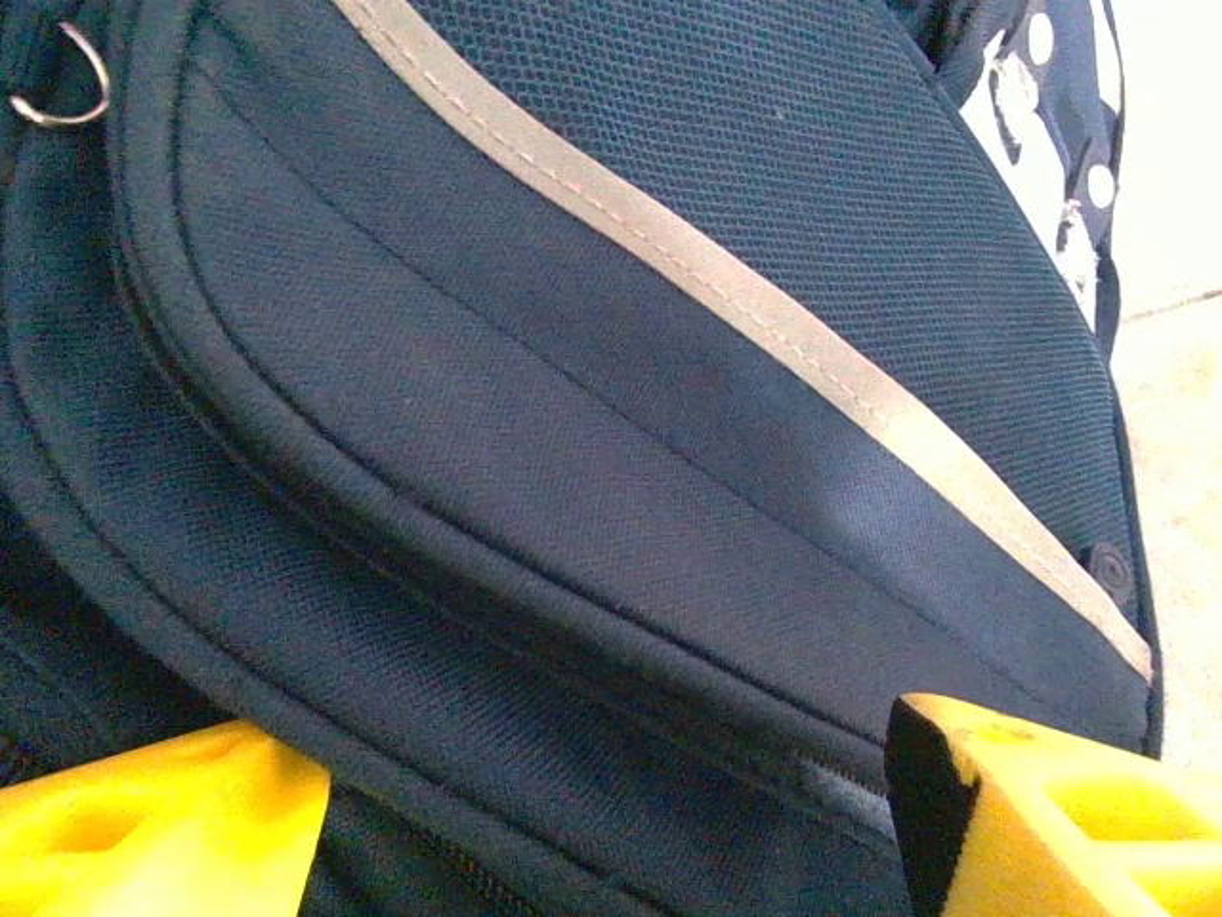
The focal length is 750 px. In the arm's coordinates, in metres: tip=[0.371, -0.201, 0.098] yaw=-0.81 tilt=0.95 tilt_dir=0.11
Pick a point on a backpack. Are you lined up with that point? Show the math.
Backpack: at (443, 516)
Spot straight below the gripper: (593, 736)
Gap right in the image: about -0.025 m
Gap up in the image: about 0.026 m
Image right, in the arm's axes = (cos(yaw), sin(yaw)) = (cos(-0.81), sin(-0.81)) = (0.689, -0.724)
Image up, in the arm's axes = (-sin(yaw), cos(yaw)) = (0.724, 0.689)
Move = gap right * image right + gap up * image up = -0.025 * (0.689, -0.724) + 0.026 * (0.724, 0.689) = (0.002, 0.036) m
Target = tip + move = (0.371, -0.201) + (0.002, 0.036) = (0.373, -0.165) m
Length of the move = sqrt(0.002^2 + 0.036^2) = 0.036 m
Lined up (within 0.02 m)? 0.036 >= 0.02, so no
